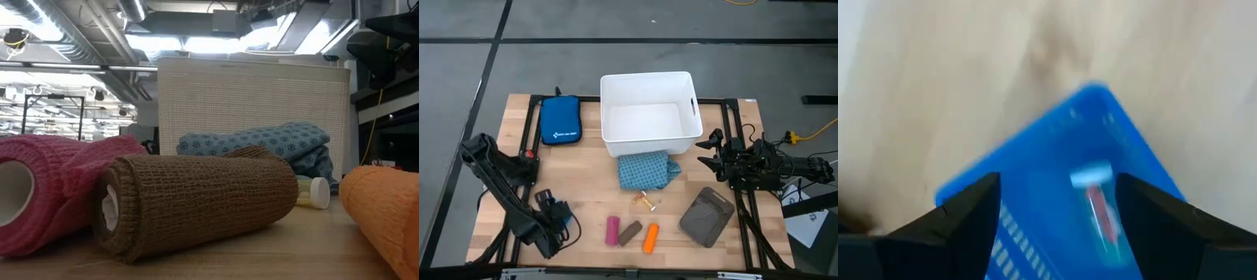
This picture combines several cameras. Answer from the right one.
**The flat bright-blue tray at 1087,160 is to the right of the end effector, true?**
Yes.

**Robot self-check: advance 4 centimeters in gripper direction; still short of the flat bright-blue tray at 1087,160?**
Yes.

